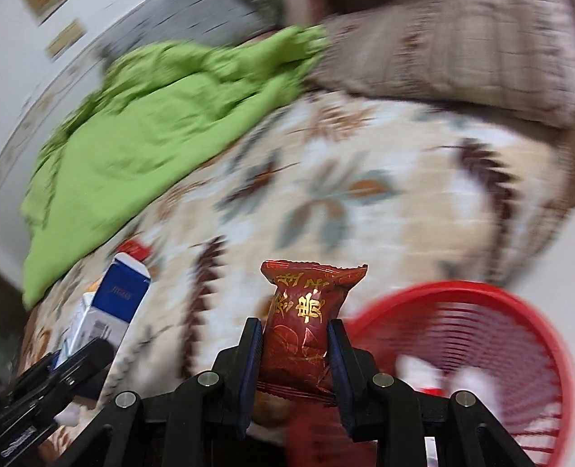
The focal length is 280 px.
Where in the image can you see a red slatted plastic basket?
[477, 340]

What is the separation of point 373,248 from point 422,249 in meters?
0.046

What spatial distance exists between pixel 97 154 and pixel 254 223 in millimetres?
658

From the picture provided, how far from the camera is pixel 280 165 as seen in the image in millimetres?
442

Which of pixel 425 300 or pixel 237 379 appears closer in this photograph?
pixel 237 379

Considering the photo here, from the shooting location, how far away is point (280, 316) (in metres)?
0.111

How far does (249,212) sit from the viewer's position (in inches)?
15.29

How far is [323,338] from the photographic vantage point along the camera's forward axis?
0.346ft

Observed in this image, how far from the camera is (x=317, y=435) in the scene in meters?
0.165

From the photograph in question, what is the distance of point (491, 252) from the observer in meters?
0.215

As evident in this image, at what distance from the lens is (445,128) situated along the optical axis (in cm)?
30.3

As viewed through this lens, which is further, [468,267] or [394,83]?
[394,83]

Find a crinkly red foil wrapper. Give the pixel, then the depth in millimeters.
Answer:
(303,326), 106 millimeters

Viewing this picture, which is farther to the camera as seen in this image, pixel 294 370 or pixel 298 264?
pixel 298 264

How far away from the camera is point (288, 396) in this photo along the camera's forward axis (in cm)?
10.5

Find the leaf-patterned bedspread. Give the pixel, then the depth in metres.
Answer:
(342, 196), 0.315 metres

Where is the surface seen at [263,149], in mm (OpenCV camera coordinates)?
(-46, -163, 520)

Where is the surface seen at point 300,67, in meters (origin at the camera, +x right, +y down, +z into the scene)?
(0.030, -0.413, 0.597)

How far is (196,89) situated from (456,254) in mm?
748

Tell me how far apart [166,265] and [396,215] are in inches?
13.29
